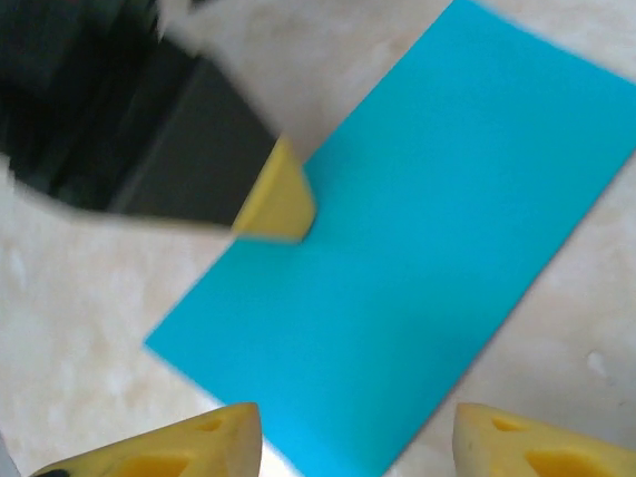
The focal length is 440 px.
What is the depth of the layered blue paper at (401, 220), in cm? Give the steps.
True span ≈ 9.9 cm
Edges: (320, 150), (508, 312)
Span in pixels = √((508 - 320)² + (312 - 150)²) = 248 px
Distance = focal length · true span / span in pixels = 440 · 9.9 / 248 = 17.6 cm
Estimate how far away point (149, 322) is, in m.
0.210
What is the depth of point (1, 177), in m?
0.281
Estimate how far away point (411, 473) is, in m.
0.156
